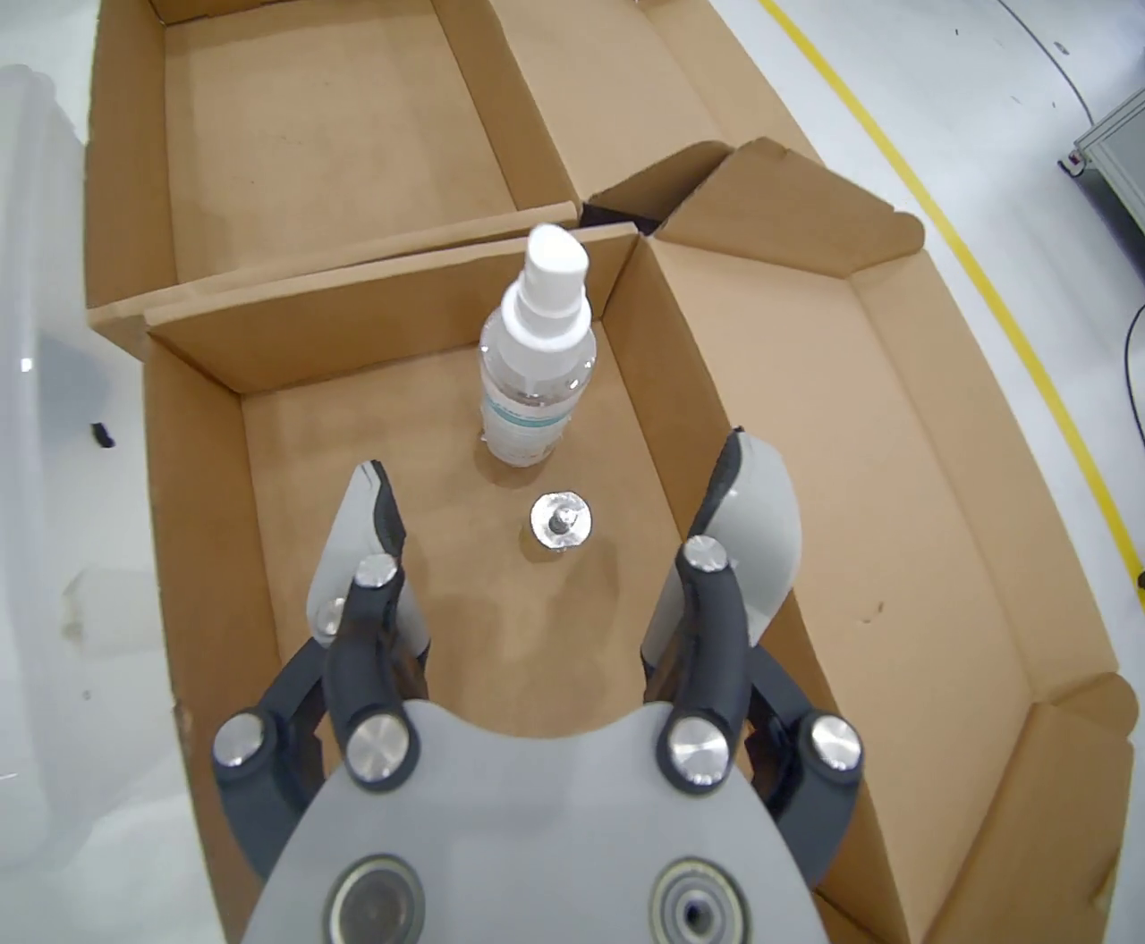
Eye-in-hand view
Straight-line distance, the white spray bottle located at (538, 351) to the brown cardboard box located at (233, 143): 0.30 metres.
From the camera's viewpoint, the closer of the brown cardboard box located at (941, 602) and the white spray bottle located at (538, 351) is the white spray bottle.
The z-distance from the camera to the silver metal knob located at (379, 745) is 0.06 metres.
